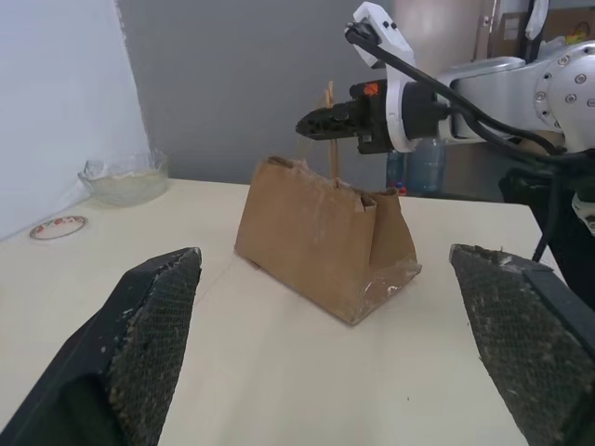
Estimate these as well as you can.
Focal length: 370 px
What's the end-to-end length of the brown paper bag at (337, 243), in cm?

~21.4cm

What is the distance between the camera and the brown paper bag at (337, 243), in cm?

~35.3cm

